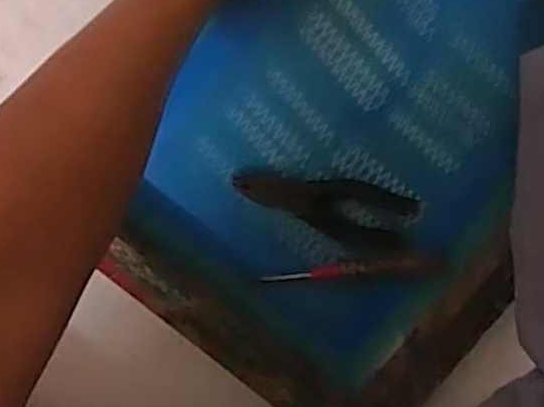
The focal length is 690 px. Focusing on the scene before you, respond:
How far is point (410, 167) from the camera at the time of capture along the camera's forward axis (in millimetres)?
564

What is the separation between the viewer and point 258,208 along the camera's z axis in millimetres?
566

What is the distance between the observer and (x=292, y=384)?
0.572 meters

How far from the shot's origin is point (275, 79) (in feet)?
1.784

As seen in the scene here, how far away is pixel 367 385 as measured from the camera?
577 mm

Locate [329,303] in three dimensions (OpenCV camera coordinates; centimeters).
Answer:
(4.9, 7.9, 58.0)

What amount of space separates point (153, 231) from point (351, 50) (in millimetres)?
208

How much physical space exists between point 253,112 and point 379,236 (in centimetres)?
14.6

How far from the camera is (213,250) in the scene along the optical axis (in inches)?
21.94

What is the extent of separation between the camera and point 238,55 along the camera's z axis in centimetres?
53.4

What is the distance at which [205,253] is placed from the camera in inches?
21.89

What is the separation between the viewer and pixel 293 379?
0.572 m

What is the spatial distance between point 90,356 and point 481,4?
1.353 ft

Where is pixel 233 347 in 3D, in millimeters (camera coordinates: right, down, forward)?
(-27, 109, 564)

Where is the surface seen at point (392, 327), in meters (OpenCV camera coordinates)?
(0.100, 0.099, 0.579)
